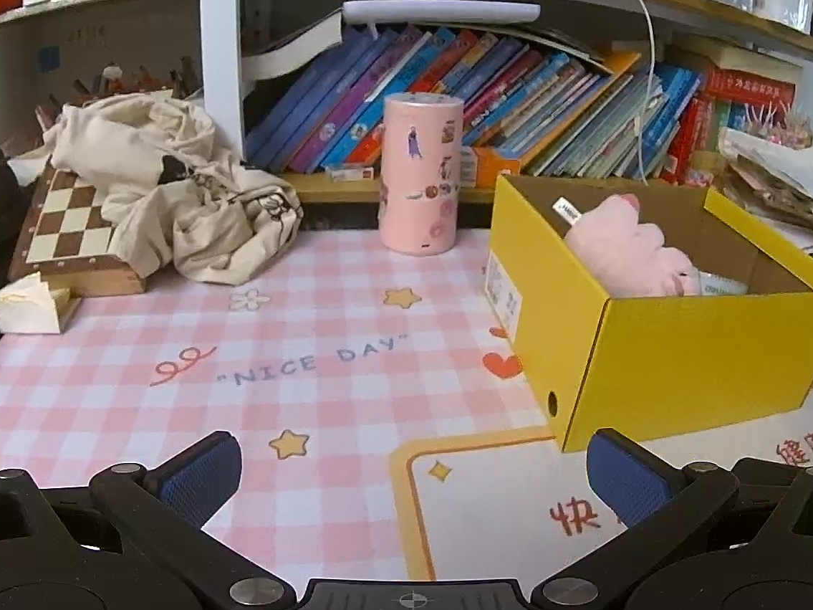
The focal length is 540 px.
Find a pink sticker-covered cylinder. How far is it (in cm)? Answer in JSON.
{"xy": [423, 122], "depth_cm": 49.6}
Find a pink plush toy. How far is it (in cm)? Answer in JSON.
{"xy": [627, 255], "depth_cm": 33.3}
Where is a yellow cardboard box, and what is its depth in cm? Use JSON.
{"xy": [647, 368], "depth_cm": 30.3}
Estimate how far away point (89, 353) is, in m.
0.392
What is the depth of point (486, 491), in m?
0.305
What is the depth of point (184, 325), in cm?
43.4
